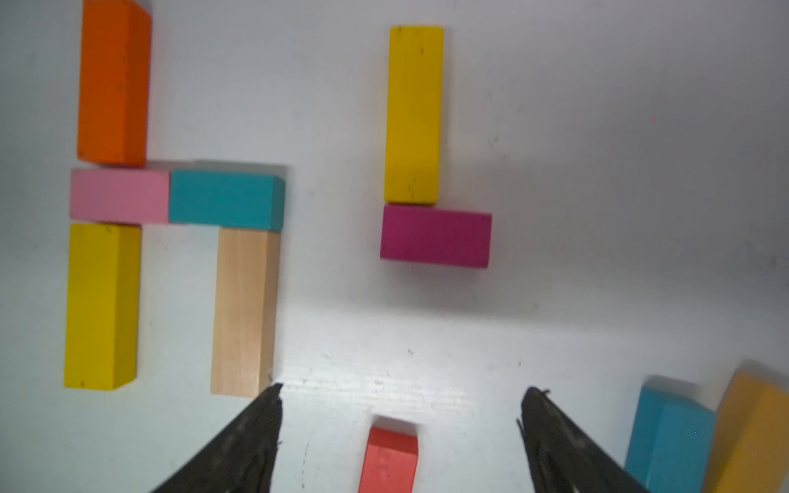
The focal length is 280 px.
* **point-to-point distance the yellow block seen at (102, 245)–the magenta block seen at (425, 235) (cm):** 19.0
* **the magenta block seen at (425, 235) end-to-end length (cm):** 5.9
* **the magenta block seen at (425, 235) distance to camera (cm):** 15.2
